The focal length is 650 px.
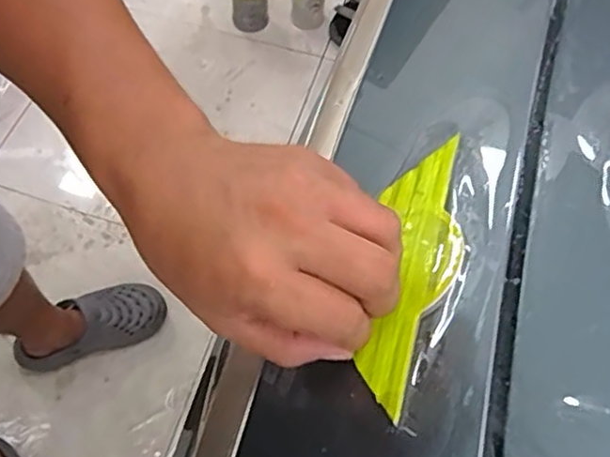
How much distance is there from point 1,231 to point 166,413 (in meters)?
0.527

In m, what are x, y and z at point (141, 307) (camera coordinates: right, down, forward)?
(-0.297, 0.142, 1.181)

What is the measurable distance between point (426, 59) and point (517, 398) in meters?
1.471

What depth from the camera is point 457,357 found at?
28.3cm

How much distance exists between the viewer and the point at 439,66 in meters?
1.635

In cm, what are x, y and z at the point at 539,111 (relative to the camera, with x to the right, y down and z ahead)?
(12.1, -6.1, 34.1)

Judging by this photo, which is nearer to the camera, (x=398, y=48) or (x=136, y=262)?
(x=136, y=262)

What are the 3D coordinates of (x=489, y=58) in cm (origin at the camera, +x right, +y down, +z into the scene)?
(43.3, -40.2, 154.6)

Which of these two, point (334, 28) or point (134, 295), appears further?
point (334, 28)

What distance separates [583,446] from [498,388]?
0.037 metres

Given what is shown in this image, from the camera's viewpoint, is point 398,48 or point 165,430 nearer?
point 165,430

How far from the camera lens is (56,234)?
1.313 metres

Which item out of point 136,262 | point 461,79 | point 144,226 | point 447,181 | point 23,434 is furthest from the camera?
point 461,79

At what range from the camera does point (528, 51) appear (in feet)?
4.814

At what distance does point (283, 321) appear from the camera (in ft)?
0.828

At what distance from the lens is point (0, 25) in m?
0.302

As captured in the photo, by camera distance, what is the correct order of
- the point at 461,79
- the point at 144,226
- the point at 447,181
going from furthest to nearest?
the point at 461,79
the point at 447,181
the point at 144,226

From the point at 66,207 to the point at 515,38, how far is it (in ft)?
3.450

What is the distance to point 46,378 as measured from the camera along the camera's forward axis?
1.179m

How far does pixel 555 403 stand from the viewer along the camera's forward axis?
0.841 feet

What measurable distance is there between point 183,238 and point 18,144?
1312 mm

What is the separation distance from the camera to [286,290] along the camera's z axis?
24.8 cm

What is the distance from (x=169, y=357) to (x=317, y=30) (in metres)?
0.916
